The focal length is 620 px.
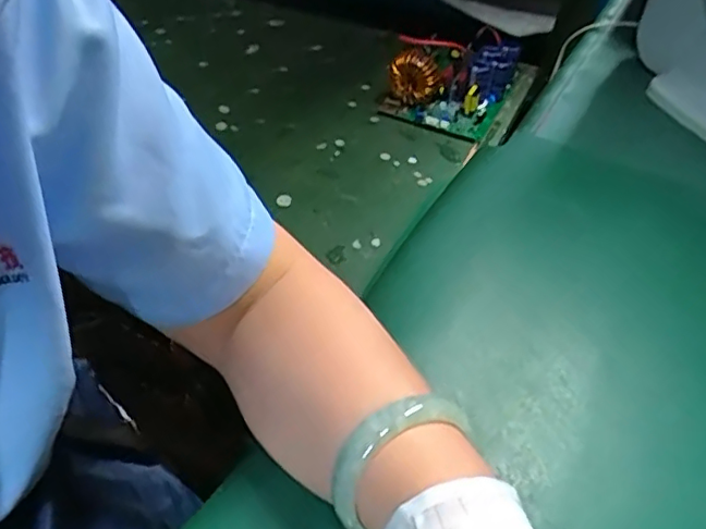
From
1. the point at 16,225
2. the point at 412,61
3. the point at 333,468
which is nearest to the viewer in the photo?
the point at 16,225

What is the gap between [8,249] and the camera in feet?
0.796

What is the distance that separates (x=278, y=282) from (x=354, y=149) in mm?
411

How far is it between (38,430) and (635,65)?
1.924ft

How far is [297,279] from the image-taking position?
33.5 cm

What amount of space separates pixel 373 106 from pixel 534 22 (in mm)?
220

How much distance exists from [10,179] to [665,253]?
598mm

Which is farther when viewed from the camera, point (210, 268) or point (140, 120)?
point (210, 268)

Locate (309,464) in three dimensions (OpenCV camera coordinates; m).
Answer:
(-0.020, 0.091, 0.283)

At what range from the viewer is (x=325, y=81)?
2.736ft

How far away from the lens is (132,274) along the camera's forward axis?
29.0 centimetres

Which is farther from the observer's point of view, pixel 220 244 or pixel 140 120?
pixel 220 244

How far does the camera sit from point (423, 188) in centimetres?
68.0

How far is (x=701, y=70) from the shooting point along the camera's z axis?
1.772ft

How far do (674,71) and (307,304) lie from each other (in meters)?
0.462

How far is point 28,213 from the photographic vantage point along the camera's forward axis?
23.4 cm

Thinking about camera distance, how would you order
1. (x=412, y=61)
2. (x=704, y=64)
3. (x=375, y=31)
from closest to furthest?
1. (x=704, y=64)
2. (x=412, y=61)
3. (x=375, y=31)

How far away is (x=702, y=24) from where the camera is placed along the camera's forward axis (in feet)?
1.678

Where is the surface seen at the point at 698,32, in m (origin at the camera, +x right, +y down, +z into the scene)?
(0.288, -0.194, 0.519)

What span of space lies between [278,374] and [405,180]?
0.410 meters

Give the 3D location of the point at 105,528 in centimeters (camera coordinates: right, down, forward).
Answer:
(-15.2, 16.2, 38.3)

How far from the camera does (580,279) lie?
729mm

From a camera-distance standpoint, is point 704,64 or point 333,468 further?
point 704,64
